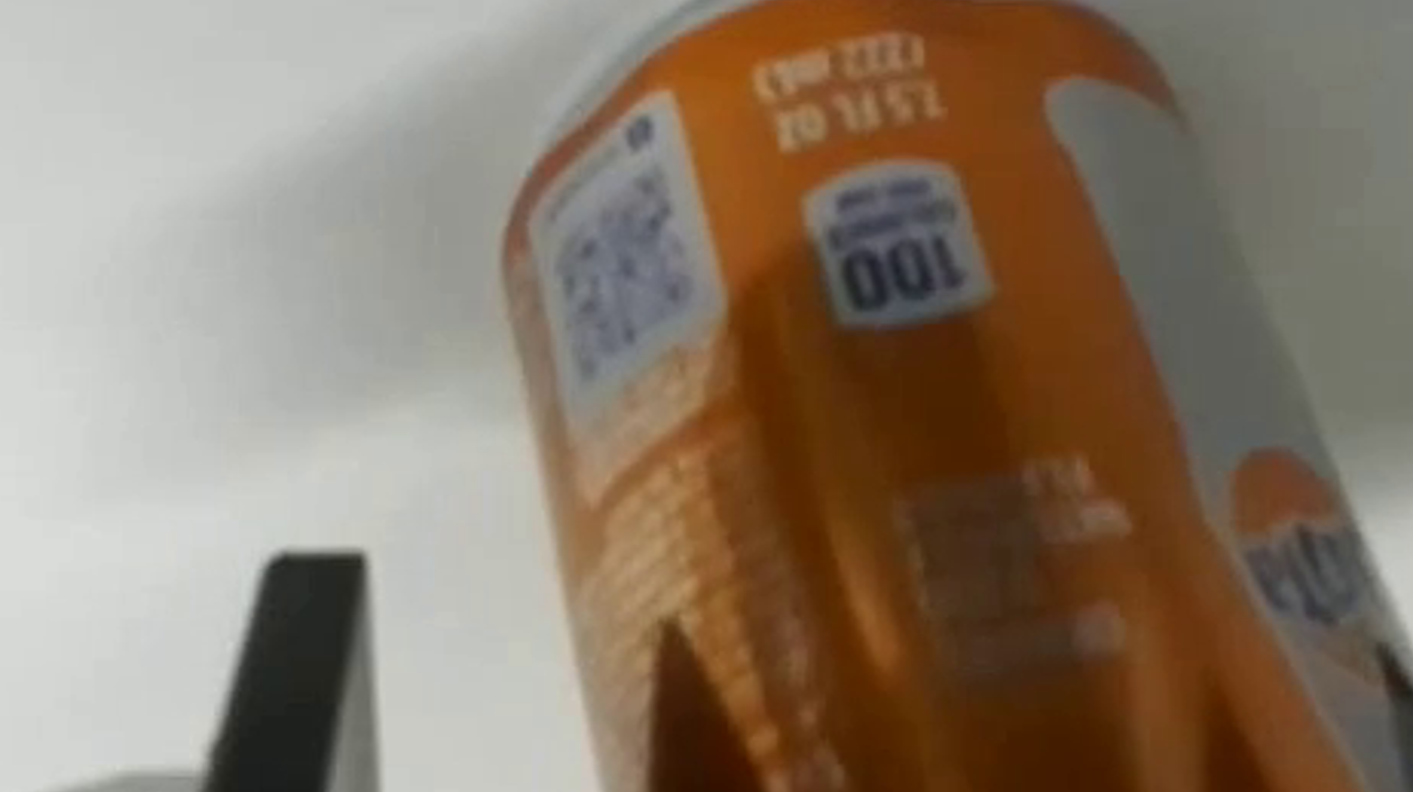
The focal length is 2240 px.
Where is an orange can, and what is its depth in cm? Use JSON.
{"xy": [992, 524], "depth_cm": 14.1}
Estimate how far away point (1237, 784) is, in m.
0.133
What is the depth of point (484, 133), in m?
0.176
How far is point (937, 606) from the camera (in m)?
0.139
